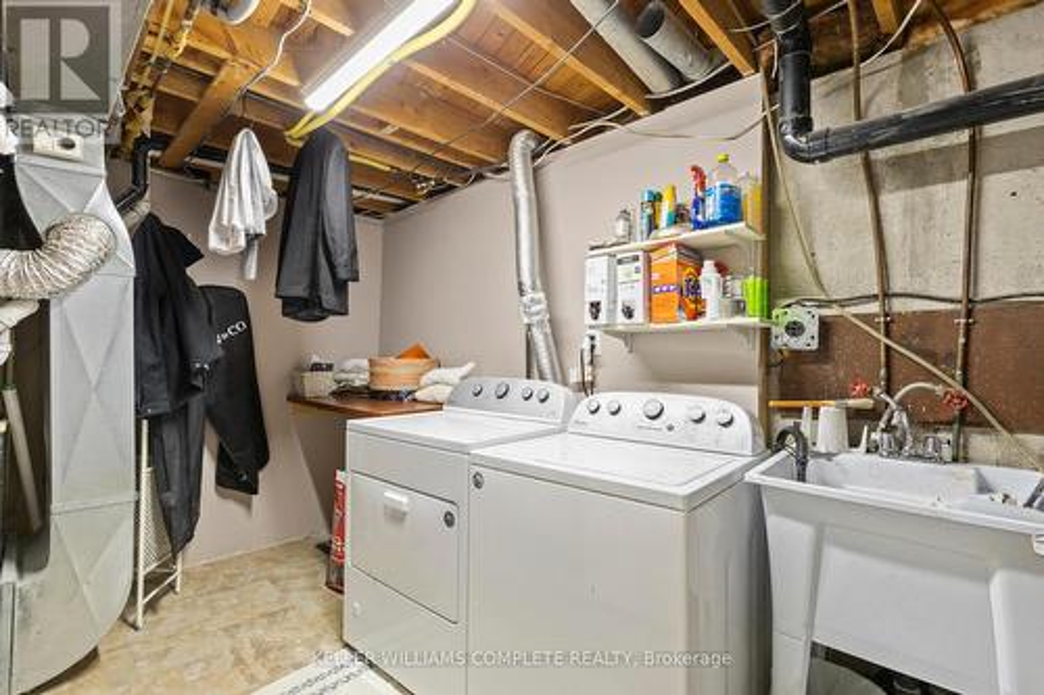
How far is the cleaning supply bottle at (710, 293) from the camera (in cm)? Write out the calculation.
Edges: (710, 259), (710, 319)
True span: about 21.8 cm
Span in the image = 319 - 259 = 60 px
Focal length: about 480 px
Depth = focal length * true span / span in the image = 480 * 21.8 / 60 = 174.4 cm
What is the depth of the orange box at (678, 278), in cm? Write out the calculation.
Edges: (673, 243), (674, 322)
True span: about 29.9 cm
Span in the image = sqrt((674 - 673)^2 + (322 - 243)^2) = 79 px
Depth = focal length * true span / span in the image = 480 * 29.9 / 79 = 181.7 cm
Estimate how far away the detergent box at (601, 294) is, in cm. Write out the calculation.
Edges: (599, 254), (599, 325)
True span: about 28.6 cm
Span in the image = 325 - 254 = 71 px
Depth = focal length * true span / span in the image = 480 * 28.6 / 71 = 193.4 cm
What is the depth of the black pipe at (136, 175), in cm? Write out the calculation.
Edges: (148, 136), (124, 216)
True span: about 39.5 cm
Span in the image = sqrt((148 - 124)^2 + (216 - 136)^2) = 84 px
Depth = focal length * true span / span in the image = 480 * 39.5 / 84 = 225.7 cm
